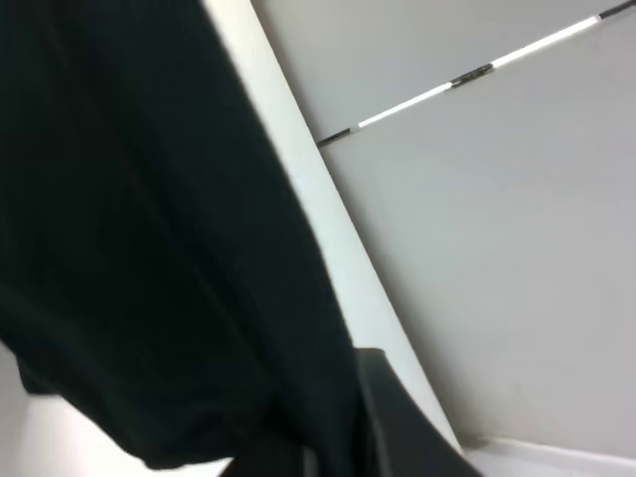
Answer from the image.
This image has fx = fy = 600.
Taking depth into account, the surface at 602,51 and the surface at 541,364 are 305 mm apart.
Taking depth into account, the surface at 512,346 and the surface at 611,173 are 218 mm apart.
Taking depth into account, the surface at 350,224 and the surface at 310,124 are 117 mm apart.
